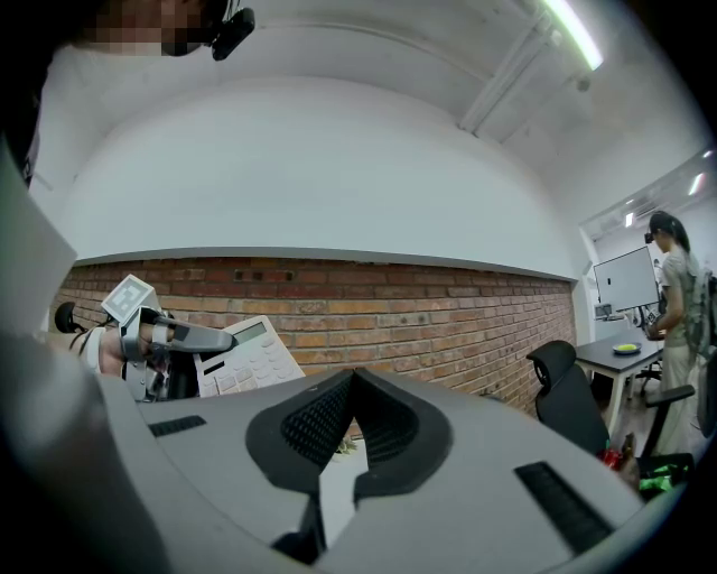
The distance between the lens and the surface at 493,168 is 98.9 cm.
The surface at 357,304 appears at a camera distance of 64.7 cm.
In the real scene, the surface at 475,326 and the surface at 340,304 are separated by 69.1 cm, point to point.
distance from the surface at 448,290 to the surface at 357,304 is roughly 45.3 cm
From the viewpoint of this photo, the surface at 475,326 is 74.5 cm away.
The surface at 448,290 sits 75.4 cm from the camera.
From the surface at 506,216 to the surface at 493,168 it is 55.4 cm.
